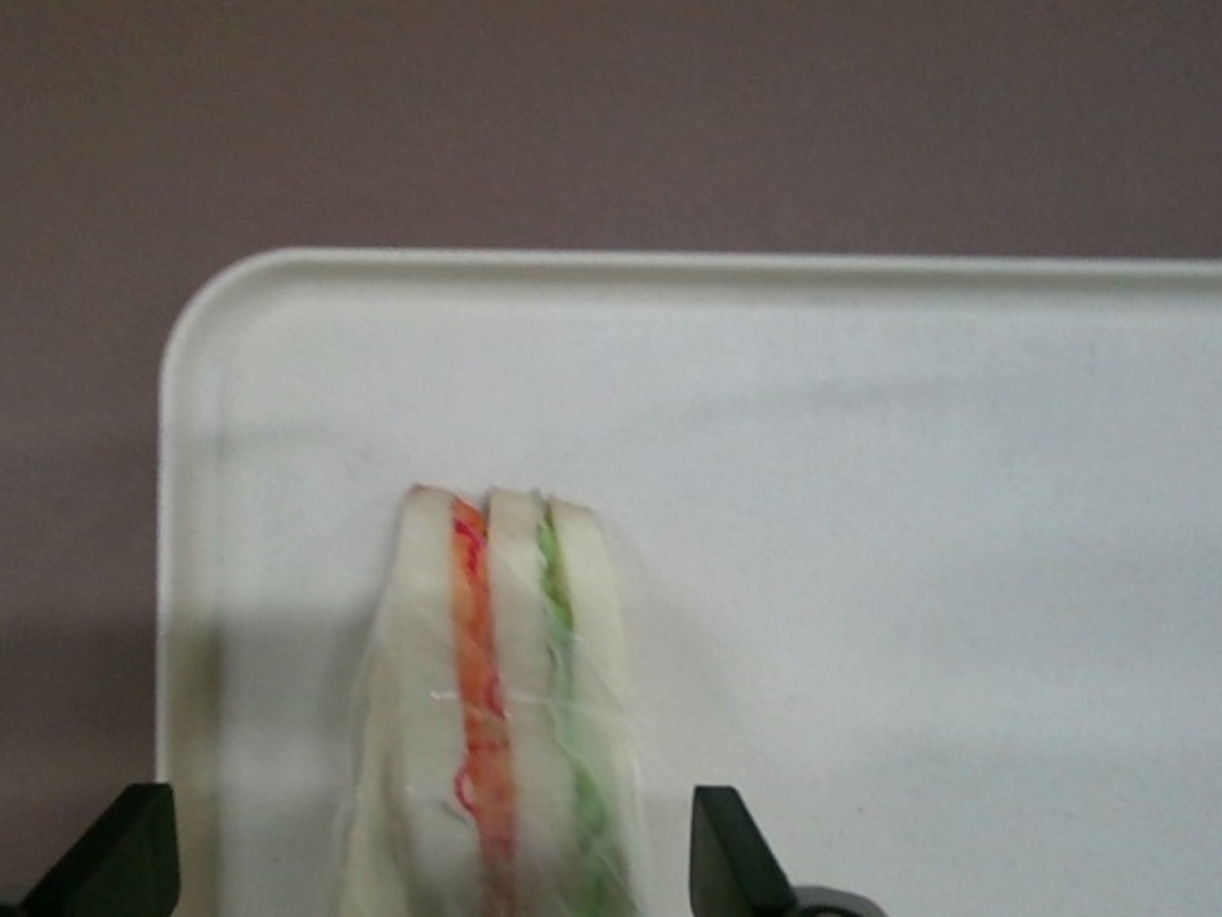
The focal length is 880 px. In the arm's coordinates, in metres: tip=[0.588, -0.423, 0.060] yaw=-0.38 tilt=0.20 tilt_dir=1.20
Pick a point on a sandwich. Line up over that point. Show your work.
Sandwich: pixel (505, 759)
Spot straight below the gripper: (443, 792)
Offset right in the picture ≈ 0.012 m
Offset up in the picture ≈ 0.005 m
Picture right, in the arm's axes = (cos(yaw), sin(yaw)) = (cos(-0.38), sin(-0.38)) = (0.929, -0.371)
Picture up, in the arm's axes = (-sin(yaw), cos(yaw)) = (0.371, 0.929)
Move = offset right × picture right + offset up × picture up = 0.012 × (0.929, -0.371) + 0.005 × (0.371, 0.929) = (0.013, 0.000) m
New position = tip + move = (0.588, -0.423) + (0.013, 0.000) = (0.601, -0.423) m
Distance to move = √(0.013² + 0.000²) = 0.013 m
Lined up before moving (within 0.02 m)? 0.013 < 0.02, so yes
